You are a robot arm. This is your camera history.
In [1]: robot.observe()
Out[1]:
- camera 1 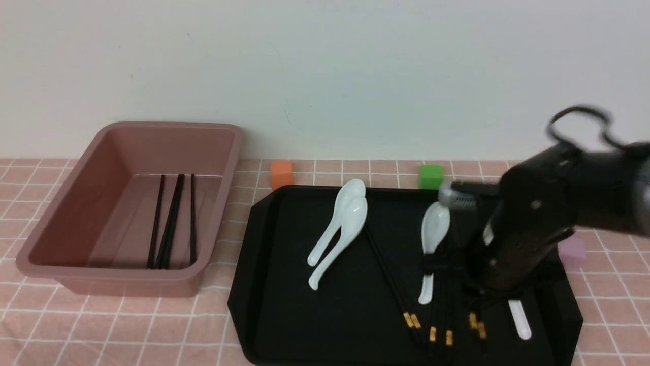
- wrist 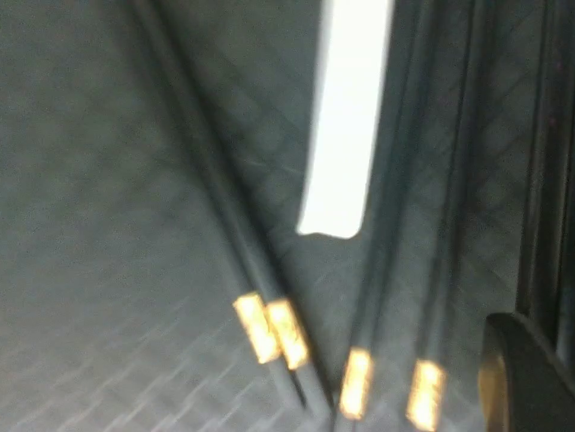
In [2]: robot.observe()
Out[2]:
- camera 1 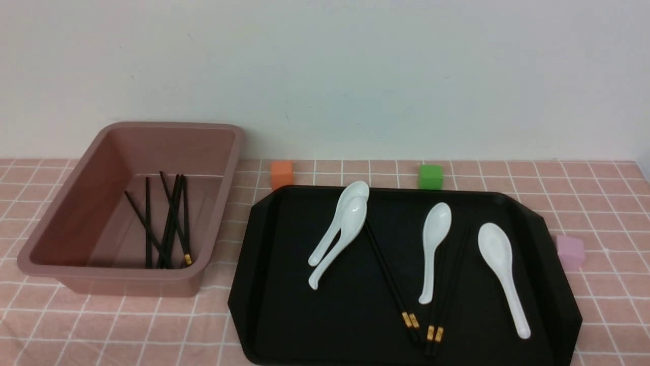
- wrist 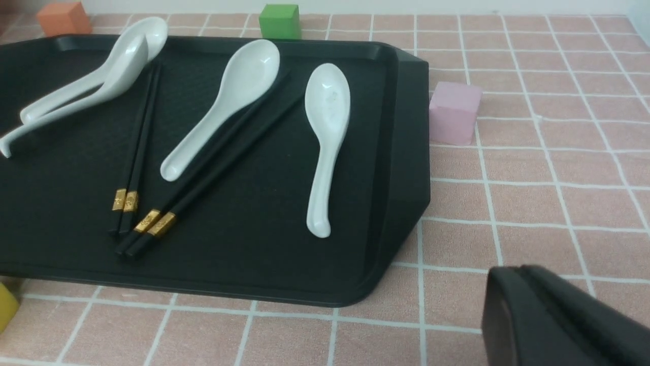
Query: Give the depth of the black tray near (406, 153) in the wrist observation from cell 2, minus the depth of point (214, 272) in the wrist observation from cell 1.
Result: 5.6 inches
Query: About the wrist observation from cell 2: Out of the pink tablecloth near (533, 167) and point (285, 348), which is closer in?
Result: point (285, 348)
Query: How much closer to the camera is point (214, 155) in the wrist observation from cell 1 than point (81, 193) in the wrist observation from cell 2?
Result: 7.4 inches
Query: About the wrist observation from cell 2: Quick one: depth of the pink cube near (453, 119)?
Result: around 14.0 inches
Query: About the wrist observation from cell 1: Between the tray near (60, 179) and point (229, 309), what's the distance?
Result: around 2.6 inches
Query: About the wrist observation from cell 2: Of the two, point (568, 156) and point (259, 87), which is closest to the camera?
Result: point (568, 156)
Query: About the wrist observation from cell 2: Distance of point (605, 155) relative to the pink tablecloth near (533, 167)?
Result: around 2.3 inches
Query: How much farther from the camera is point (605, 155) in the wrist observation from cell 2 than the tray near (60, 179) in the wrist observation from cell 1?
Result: 6.9 inches
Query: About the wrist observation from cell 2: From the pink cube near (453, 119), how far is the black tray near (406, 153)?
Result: around 2.5 inches
